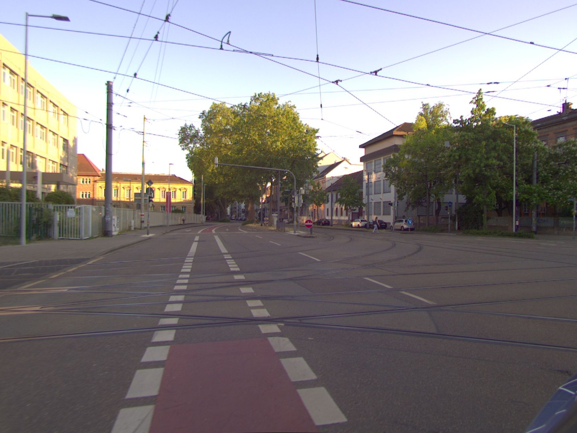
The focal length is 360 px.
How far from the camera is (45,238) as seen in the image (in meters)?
19.7

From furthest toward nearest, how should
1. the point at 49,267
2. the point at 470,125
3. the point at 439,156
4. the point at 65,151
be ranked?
the point at 65,151, the point at 439,156, the point at 470,125, the point at 49,267

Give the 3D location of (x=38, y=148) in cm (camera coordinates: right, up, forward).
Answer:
(-3781, 992, 5360)

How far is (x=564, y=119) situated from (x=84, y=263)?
62085mm

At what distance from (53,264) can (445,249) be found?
1660 centimetres

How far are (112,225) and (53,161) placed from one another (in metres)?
44.4

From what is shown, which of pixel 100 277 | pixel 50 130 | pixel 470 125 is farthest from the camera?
pixel 50 130

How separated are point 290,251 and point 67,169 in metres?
65.0

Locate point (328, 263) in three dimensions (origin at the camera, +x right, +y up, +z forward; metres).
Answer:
(1.32, -1.50, 11.91)

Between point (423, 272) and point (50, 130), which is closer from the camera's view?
point (423, 272)

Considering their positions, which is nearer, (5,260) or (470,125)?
(5,260)

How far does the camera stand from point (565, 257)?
1450 centimetres

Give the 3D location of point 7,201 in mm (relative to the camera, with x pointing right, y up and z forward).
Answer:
(-16149, 832, 20340)

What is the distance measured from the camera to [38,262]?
11801mm

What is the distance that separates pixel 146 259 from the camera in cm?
1274

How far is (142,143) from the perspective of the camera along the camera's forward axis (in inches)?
1404

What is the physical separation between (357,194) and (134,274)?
194 feet

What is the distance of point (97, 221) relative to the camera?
75.5 ft

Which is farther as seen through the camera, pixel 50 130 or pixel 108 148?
pixel 50 130

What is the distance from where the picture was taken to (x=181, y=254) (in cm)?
1462

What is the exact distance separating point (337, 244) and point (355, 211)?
5544 cm

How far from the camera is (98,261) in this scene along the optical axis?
1235 cm

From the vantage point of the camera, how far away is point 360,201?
66633 millimetres
